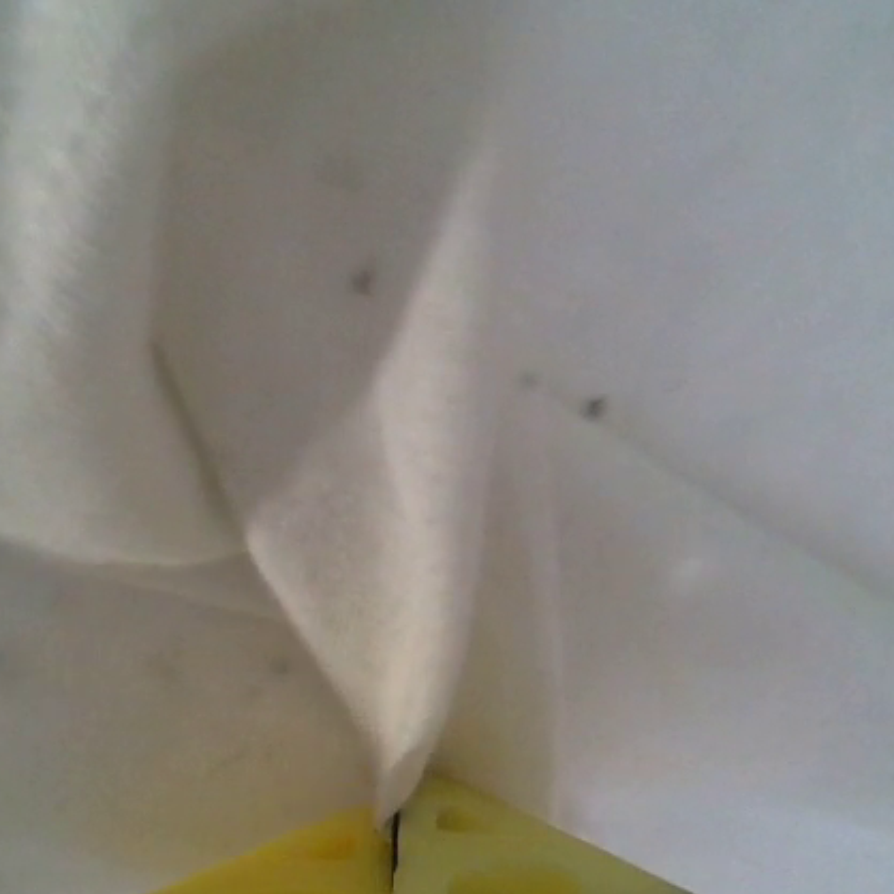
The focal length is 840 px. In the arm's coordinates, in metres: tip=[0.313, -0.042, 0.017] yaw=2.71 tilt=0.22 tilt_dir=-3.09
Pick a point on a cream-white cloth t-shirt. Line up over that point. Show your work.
Cream-white cloth t-shirt: at (394, 642)
Going straight down, the gripper lands at: (383, 790)
Offset right in the image ≈ 0.001 m
Offset up in the image ≈ 0.021 m
Image right, in the arm's axes = (cos(yaw), sin(yaw)) = (cos(2.71), sin(2.71)) = (-0.908, 0.418)
Image up, in the arm's axes = (-sin(yaw), cos(yaw)) = (-0.418, -0.908)
Move = offset right × image right + offset up × image up = 0.001 × (-0.908, 0.418) + 0.021 × (-0.418, -0.908) = (-0.010, -0.019) m
Target = tip + move = (0.313, -0.042) + (-0.010, -0.019) = (0.303, -0.061) m
Length of the move = √((-0.010)² + (-0.019)²) = 0.021 m
Lined up before the move (within 0.02 m)? 0.021 ≥ 0.02, so no
